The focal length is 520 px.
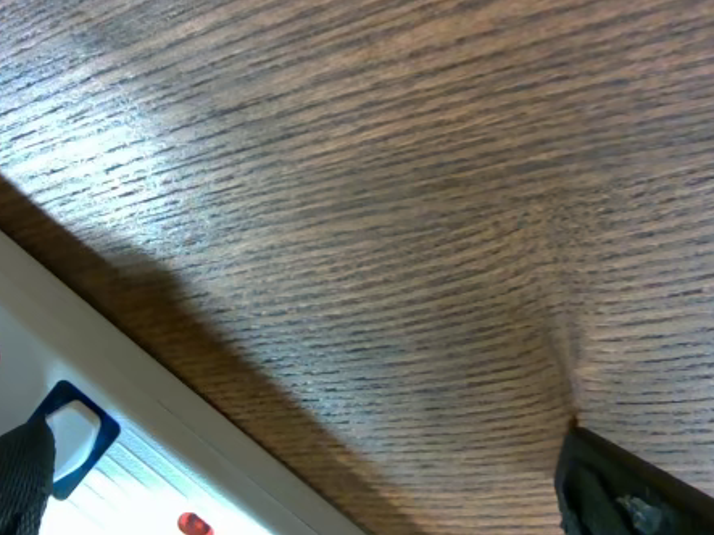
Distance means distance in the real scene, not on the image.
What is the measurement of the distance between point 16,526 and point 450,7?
0.106 m

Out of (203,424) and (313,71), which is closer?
(313,71)

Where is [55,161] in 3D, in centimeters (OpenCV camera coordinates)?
(-6.1, -2.1, 10.0)

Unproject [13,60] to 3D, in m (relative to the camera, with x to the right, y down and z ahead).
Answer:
(-0.066, -0.040, 0.093)

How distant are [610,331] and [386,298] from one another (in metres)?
0.038

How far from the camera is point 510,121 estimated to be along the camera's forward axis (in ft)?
0.276

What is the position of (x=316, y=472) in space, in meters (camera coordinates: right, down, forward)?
(-0.009, 0.045, 0.115)

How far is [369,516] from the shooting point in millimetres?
117

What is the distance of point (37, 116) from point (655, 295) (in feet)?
0.384

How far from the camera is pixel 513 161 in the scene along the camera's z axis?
8.6 cm

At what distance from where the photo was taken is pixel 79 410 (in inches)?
3.73

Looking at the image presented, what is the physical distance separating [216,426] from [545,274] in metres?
0.072

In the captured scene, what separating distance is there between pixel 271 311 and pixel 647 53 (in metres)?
0.075

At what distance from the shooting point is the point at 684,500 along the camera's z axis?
0.233ft

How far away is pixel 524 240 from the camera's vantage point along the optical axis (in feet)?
0.297

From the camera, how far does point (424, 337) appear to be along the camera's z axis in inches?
3.93

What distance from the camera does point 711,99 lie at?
7.9 cm

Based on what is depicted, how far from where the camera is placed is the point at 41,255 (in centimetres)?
10.8

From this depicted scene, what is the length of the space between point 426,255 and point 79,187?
7.0 centimetres

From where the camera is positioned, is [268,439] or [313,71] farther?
[268,439]
